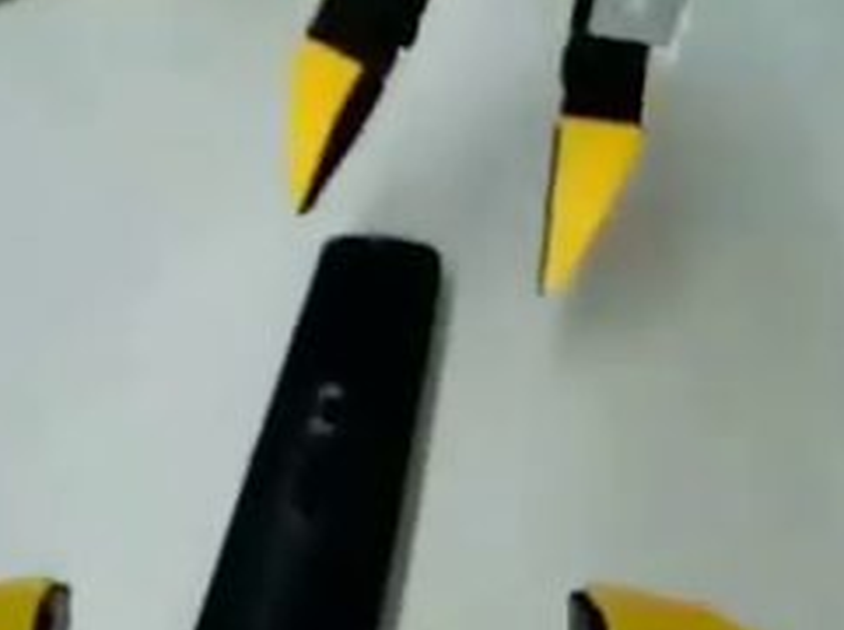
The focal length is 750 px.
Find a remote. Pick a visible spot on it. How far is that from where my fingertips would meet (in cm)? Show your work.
Where the fingertips would meet: at (314, 509), depth ≈ 12.4 cm
Remote: at (313, 491), depth ≈ 16.6 cm
Forward = object depth - fingertip depth = 16.6 - 12.4 = 4.2 cm
Right of the fingertips ≈ -0.1 cm
Down from the fingertips ≈ 1.2 cm
Straight-line distance = √(forward² + right² + down²) = √(4.2² + (-0.1)² + 1.2²) = 4.4 cm
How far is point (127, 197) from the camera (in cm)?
27.2
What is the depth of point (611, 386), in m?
0.196
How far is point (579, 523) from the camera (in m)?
0.166
